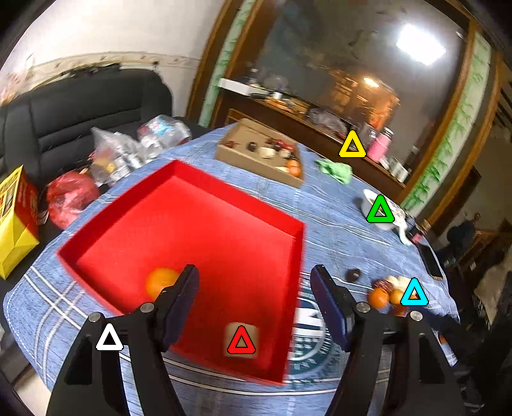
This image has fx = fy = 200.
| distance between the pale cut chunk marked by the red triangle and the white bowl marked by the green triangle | 48.9cm |
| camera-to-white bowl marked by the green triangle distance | 45.7cm |
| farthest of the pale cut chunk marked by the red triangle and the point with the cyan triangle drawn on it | the point with the cyan triangle drawn on it |
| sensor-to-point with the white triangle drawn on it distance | 5.3cm |
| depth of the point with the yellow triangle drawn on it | 90.2cm |
